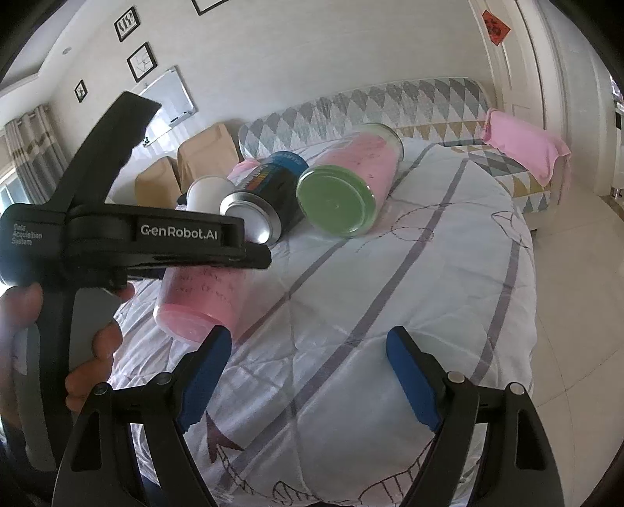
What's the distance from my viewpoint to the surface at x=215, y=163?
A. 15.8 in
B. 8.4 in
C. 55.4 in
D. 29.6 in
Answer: C
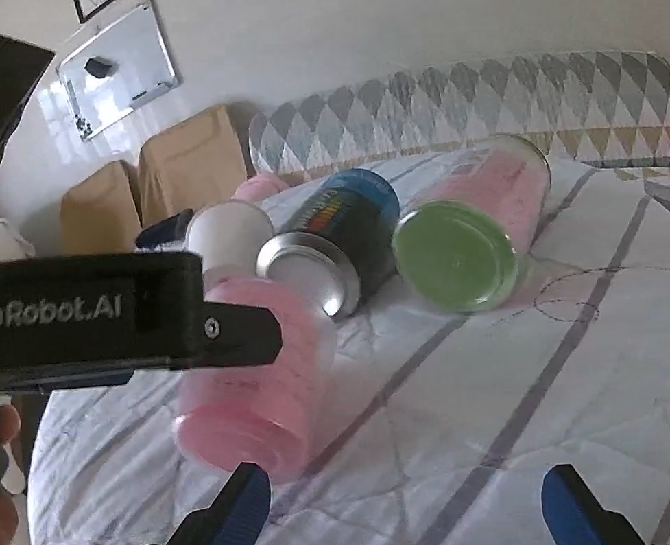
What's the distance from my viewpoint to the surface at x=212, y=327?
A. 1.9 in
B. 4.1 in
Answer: B
